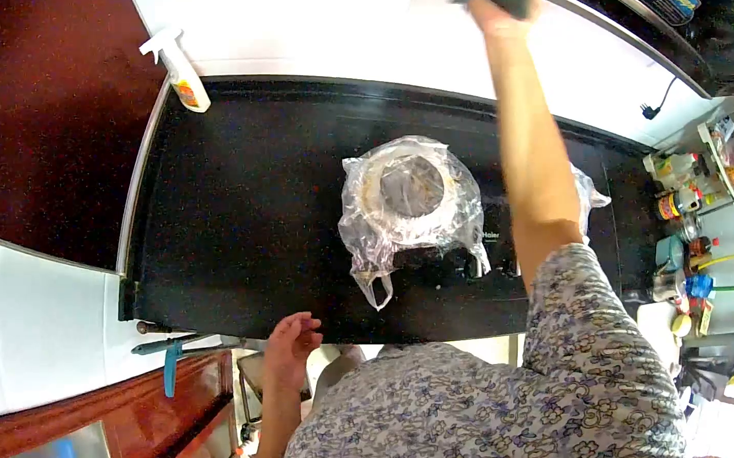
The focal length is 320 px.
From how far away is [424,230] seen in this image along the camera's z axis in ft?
2.143

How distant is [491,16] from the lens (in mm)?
267

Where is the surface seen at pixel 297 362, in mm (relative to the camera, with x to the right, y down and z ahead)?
(-105, 199, 434)

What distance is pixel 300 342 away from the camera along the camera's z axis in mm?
440

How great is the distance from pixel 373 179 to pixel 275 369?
0.414 meters

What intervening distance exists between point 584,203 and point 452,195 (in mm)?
387

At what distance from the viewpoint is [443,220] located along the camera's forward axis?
0.668 meters

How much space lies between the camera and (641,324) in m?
0.668

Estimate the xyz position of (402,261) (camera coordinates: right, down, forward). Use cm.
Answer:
(7.4, 6.8, 66.5)

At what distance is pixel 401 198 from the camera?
2.063 ft

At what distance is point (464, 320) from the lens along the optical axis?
663 millimetres

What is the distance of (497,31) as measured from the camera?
26.9 centimetres

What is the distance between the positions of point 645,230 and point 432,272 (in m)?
0.824

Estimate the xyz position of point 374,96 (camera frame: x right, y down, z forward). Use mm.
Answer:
(14, -324, 728)

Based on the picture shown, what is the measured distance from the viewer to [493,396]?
0.210m
